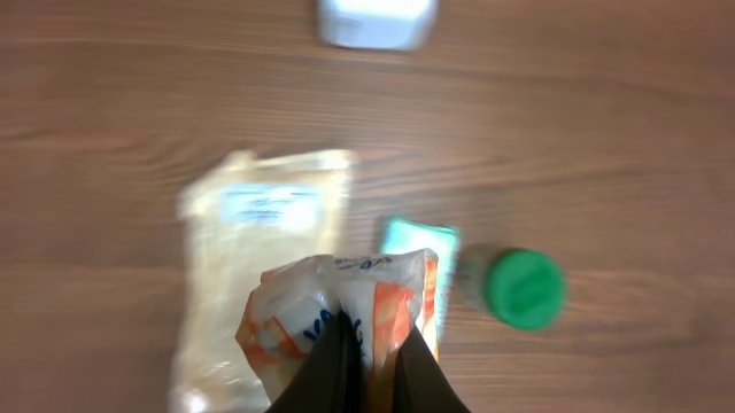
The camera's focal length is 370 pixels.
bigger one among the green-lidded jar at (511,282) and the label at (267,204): the green-lidded jar
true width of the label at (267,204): 35mm
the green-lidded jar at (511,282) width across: 61mm
